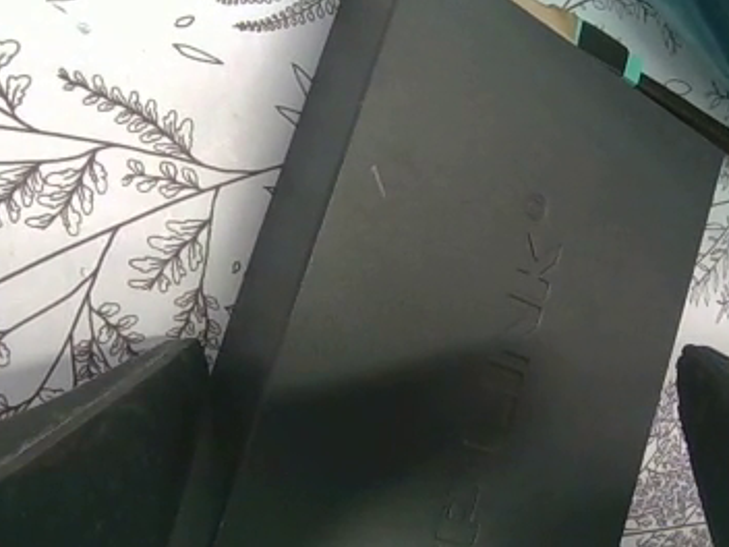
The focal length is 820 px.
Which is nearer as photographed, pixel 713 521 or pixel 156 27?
pixel 713 521

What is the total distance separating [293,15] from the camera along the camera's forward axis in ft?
0.531

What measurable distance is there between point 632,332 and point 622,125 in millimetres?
48

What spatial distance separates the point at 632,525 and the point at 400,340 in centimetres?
11.6

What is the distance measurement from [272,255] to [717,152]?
0.117 m

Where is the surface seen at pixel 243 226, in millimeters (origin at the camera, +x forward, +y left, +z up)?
(160, 23, 9)

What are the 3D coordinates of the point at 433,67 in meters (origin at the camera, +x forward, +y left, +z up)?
(0.151, -0.013, 0.038)

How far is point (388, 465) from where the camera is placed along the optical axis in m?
0.152

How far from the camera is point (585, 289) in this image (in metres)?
0.175

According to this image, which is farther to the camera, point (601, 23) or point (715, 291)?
point (715, 291)

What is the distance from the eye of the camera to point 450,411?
0.159m

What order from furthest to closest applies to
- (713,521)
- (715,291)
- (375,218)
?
(715,291) → (375,218) → (713,521)

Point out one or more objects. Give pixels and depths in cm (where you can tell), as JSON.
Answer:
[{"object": "switch", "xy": [462, 382], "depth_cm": 16.0}, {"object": "green band", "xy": [630, 69]}]

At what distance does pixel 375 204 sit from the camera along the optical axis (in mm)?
147

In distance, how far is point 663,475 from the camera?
0.229 meters

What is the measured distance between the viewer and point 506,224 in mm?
162

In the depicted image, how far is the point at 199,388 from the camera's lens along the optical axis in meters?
0.152
